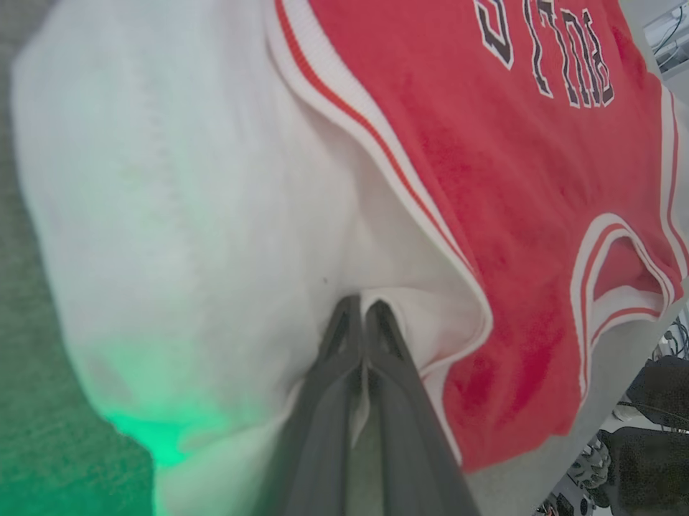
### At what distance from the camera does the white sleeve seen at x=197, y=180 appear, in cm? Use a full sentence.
Relative to the camera, the white sleeve seen at x=197, y=180 sits at a depth of 6.6 cm.

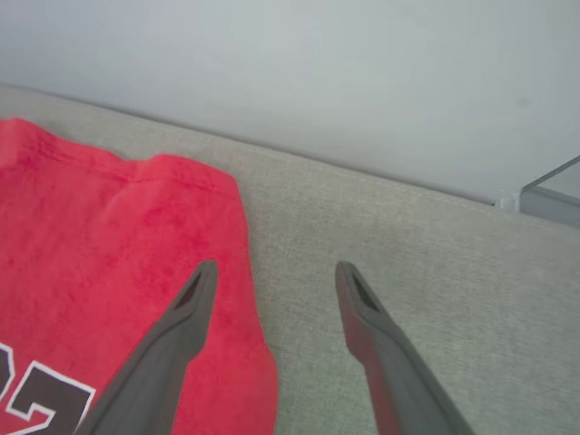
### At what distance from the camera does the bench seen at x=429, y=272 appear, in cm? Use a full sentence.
Relative to the camera, the bench seen at x=429, y=272 sits at a depth of 22.0 cm.

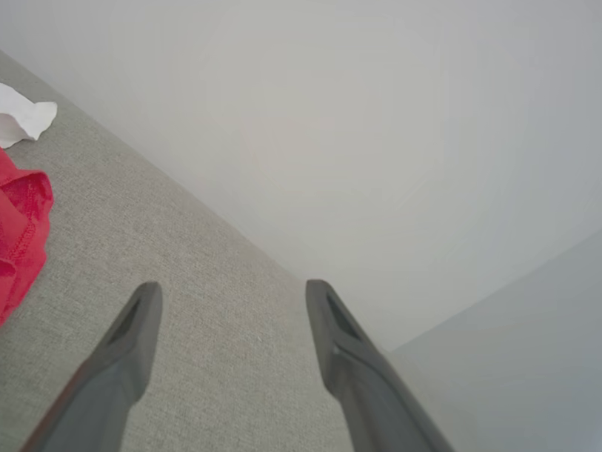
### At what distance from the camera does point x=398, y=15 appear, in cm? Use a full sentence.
Relative to the camera, point x=398, y=15 sits at a depth of 52.7 cm.

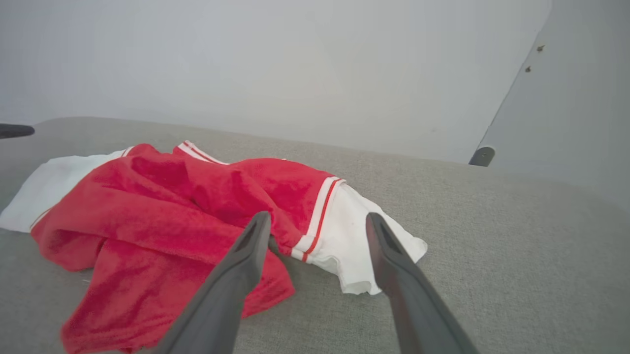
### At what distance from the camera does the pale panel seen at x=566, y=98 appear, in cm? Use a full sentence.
Relative to the camera, the pale panel seen at x=566, y=98 sits at a depth of 48.5 cm.

